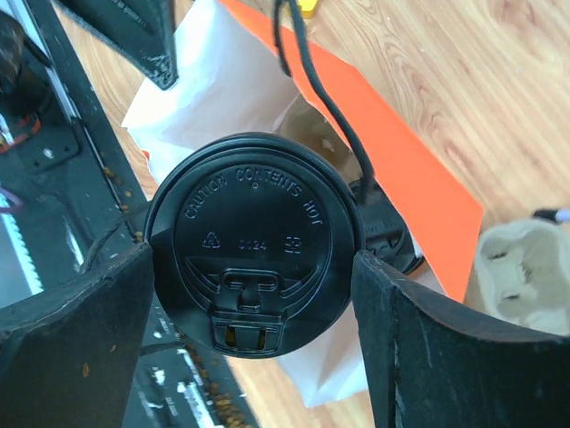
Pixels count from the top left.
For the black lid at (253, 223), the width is 7.7 cm.
